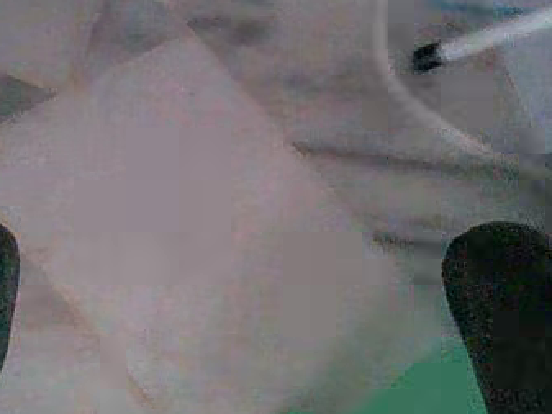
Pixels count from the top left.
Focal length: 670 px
As the crow flies, the surface at x=244, y=282 to the surface at x=366, y=247 is 0.138m.
The camera sees the surface at x=23, y=202 at a depth of 0.649m.
The image puts the surface at x=63, y=95 at a depth of 0.677m.
Looking through the camera, the surface at x=366, y=247 is about 0.731m away.
In camera coordinates, the surface at x=64, y=362 has a depth of 0.634m.
The range from the camera to the surface at x=43, y=229 is 0.650m.
The real-world distance between the surface at x=136, y=373 and the surface at x=23, y=202 is approximately 0.208m.
The segment joining the surface at x=43, y=229 and the surface at x=64, y=362 has a length of 0.134m.
